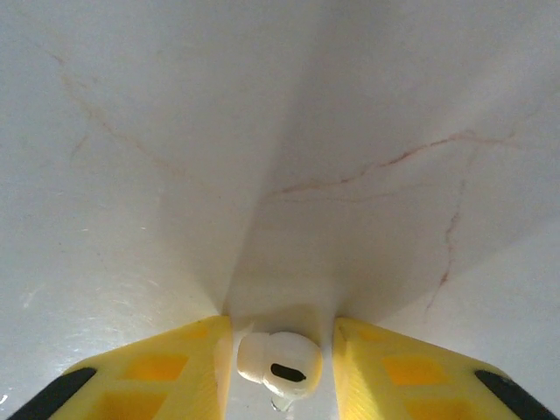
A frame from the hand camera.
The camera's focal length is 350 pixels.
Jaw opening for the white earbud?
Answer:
2.0 cm
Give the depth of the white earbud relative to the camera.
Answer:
8.3 cm
